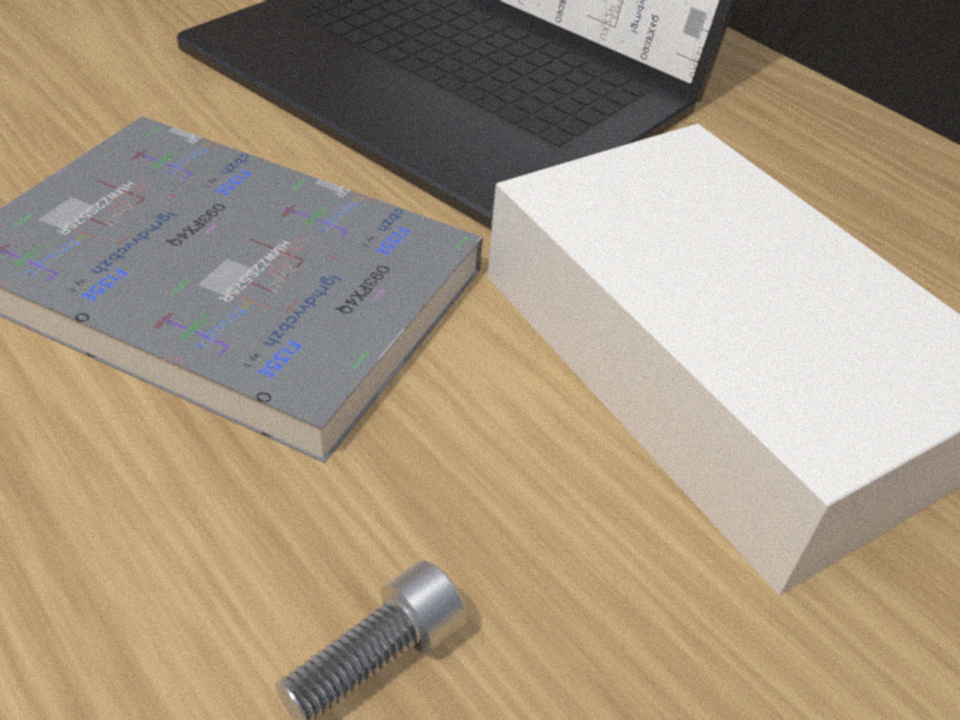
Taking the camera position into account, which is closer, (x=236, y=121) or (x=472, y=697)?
(x=472, y=697)

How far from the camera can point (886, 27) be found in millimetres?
2308

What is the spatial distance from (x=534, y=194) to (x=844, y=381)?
179 mm

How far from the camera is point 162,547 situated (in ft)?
1.291

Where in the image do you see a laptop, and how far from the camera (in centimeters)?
[472,79], 66.8 centimeters

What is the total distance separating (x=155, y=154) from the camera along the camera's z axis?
0.555 m

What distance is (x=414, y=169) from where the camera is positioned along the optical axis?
0.584 metres

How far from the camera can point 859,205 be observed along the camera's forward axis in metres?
0.610

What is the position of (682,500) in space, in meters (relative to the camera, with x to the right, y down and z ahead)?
(0.093, 0.064, 0.429)

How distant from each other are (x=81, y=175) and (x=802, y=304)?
398 millimetres

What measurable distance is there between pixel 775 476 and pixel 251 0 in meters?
0.600

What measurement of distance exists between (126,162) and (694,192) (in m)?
0.325

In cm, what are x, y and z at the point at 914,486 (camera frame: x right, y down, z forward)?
(18.5, 5.4, 40.0)

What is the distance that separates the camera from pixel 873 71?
7.007ft

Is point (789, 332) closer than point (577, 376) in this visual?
Yes

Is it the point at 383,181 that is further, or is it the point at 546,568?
the point at 383,181

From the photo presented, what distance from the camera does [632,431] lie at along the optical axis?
0.453m

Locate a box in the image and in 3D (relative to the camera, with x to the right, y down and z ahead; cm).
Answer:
(739, 343), at (11.4, -0.7, 41.1)

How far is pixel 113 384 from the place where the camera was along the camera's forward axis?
45.7 centimetres
